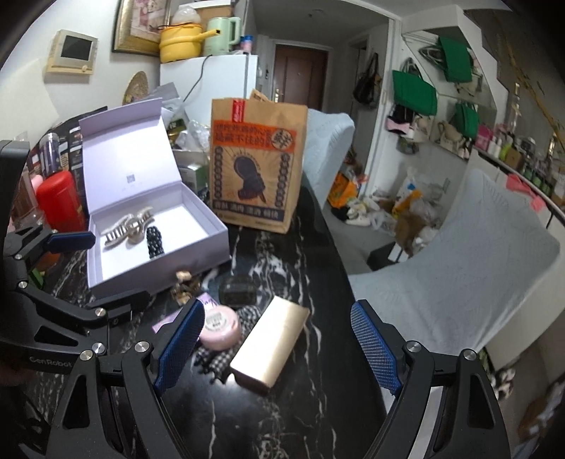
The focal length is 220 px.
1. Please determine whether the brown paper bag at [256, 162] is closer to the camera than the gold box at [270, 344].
No
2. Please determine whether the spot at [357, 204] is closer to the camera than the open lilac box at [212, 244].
No
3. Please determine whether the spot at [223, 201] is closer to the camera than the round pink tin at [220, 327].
No
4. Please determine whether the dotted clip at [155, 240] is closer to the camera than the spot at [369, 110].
Yes
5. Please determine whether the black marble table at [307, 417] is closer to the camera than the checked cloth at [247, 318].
Yes
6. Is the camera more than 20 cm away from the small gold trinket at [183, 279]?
Yes
